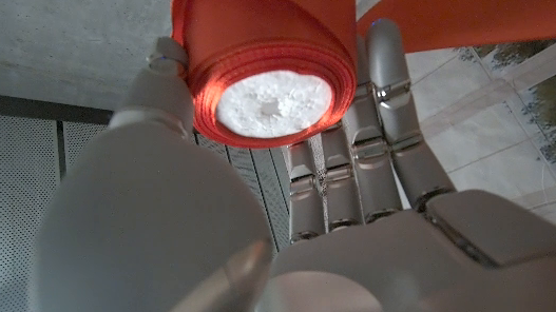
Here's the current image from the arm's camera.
### Determine whether the spot at pixel column 96, row 123 or the spot at pixel column 512, row 109 is closer to the camera.
The spot at pixel column 512, row 109

### Determine whether the spot at pixel column 26, row 12 or the spot at pixel column 453, row 253 is closer to the camera.
The spot at pixel column 453, row 253

### Determine whether the spot at pixel column 219, row 115 or the spot at pixel column 436, row 210 is closer to the camera.
The spot at pixel column 436, row 210

### Guess how far the spot at pixel column 375, row 128 is from the lens. Give it in millimeters.
Around 106 millimetres

### What's the distance between the spot at pixel column 375, row 128 and the spot at pixel column 453, row 253 (millimeters)?
Around 63 millimetres

